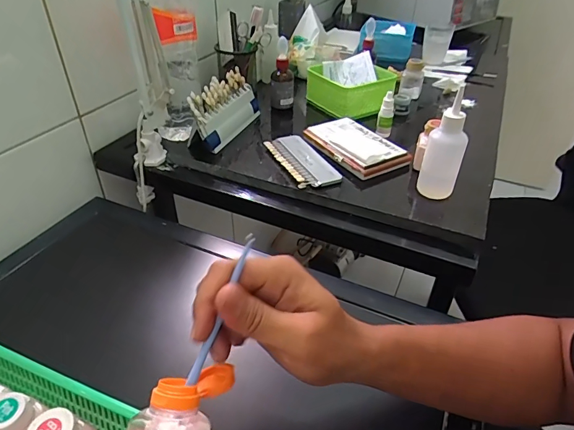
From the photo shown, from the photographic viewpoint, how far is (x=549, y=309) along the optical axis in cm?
94.0

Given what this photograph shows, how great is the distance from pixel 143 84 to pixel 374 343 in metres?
0.50

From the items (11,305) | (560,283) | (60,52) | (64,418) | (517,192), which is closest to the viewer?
(64,418)

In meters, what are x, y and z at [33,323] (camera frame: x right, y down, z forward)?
(-0.328, 0.140, 0.525)

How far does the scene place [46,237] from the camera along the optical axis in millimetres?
578

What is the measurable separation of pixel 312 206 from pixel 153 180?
263mm

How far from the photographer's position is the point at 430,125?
583 millimetres

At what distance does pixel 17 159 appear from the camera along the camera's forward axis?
0.56 metres

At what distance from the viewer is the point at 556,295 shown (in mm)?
934

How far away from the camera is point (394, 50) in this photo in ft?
3.38

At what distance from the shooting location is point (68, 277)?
547 millimetres

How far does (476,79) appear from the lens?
37.19 inches

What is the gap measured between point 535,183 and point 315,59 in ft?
5.41

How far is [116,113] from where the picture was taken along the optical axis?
0.73 meters

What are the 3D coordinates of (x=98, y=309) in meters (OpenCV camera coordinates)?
(-0.255, 0.127, 0.548)

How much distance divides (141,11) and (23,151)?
0.25m

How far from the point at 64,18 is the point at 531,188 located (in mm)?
2139

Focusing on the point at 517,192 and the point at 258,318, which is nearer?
the point at 258,318

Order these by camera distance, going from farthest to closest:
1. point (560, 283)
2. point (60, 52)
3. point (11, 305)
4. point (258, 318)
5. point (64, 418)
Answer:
point (560, 283) → point (60, 52) → point (11, 305) → point (64, 418) → point (258, 318)

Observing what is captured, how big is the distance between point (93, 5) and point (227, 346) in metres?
0.51

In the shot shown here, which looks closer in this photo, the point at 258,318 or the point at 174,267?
the point at 258,318

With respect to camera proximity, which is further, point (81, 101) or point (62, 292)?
point (81, 101)

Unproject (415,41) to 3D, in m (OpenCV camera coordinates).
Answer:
(0.399, -0.539, 1.263)
